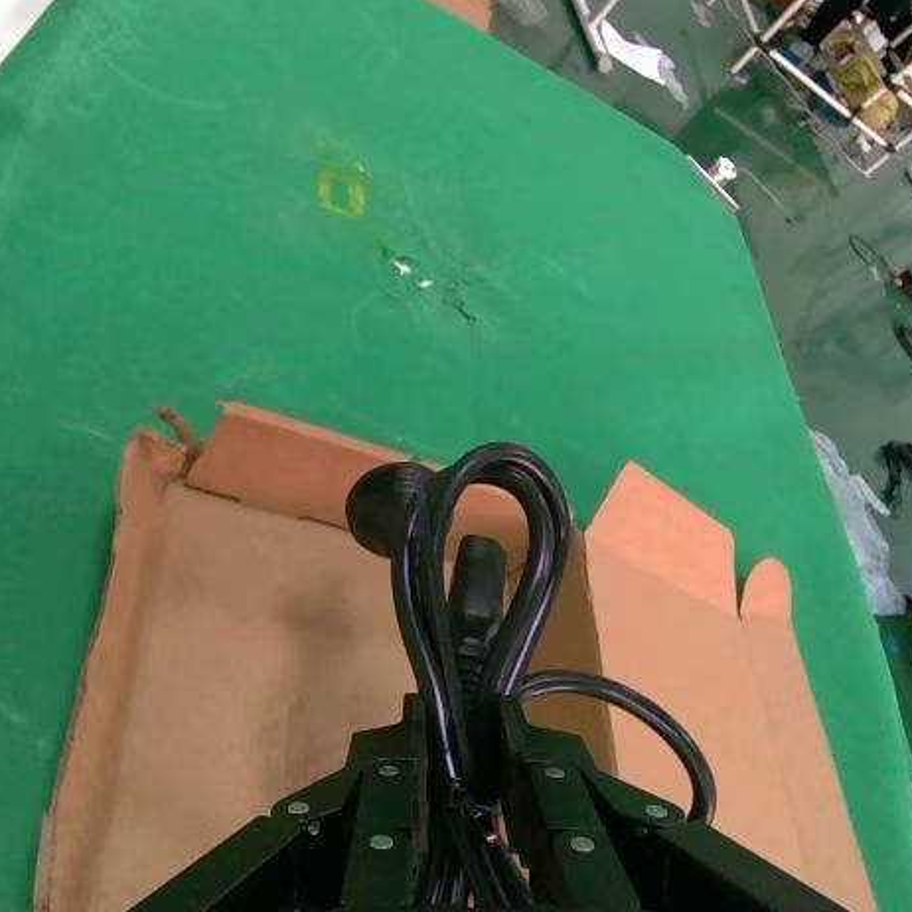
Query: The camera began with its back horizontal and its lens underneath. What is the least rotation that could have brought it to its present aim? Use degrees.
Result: 45
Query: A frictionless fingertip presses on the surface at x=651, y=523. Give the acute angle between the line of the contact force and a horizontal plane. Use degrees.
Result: 65
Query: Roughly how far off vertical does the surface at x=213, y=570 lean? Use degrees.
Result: 88
